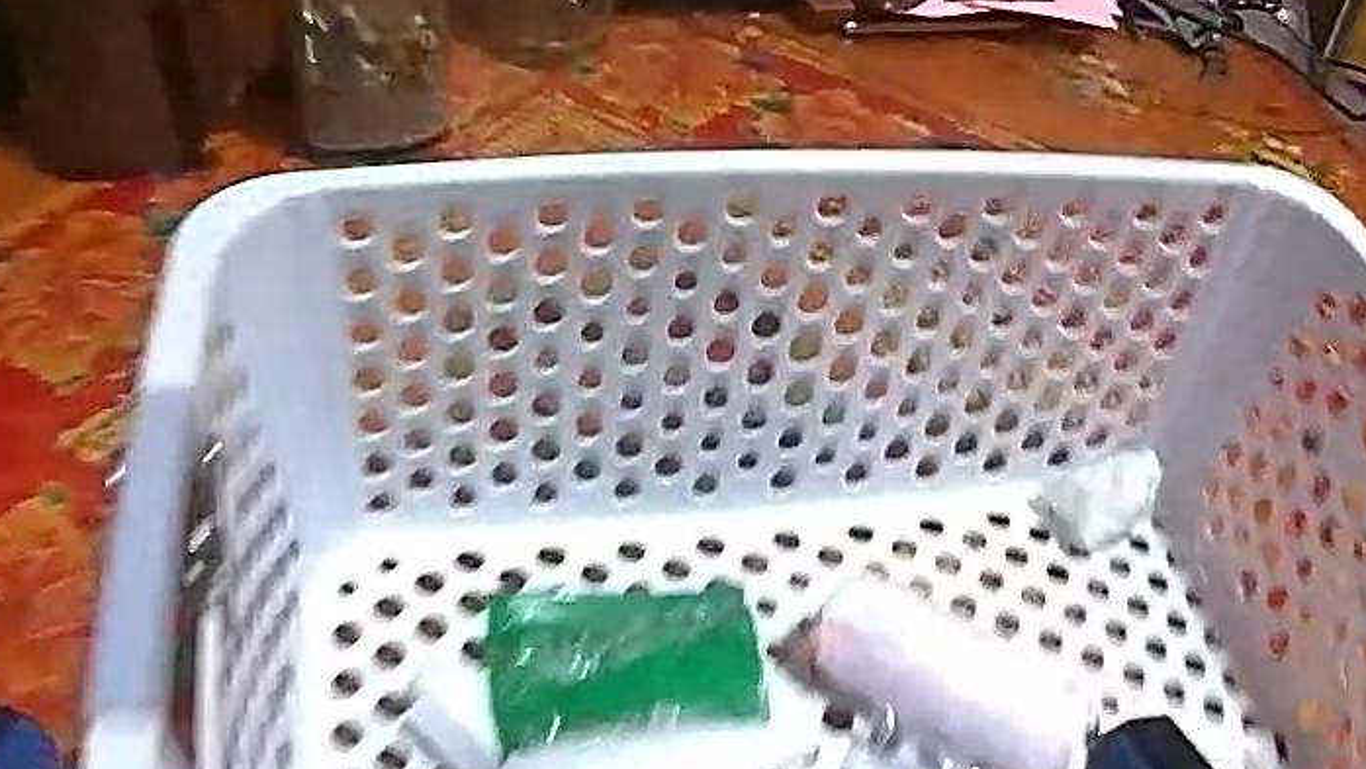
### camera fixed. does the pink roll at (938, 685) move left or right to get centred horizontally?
left

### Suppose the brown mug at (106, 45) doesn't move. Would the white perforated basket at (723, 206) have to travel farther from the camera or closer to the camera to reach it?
farther

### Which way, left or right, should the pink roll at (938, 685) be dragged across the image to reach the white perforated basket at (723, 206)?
left

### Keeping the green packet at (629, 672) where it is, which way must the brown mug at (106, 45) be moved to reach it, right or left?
right

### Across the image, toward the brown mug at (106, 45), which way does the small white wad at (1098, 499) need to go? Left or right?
left

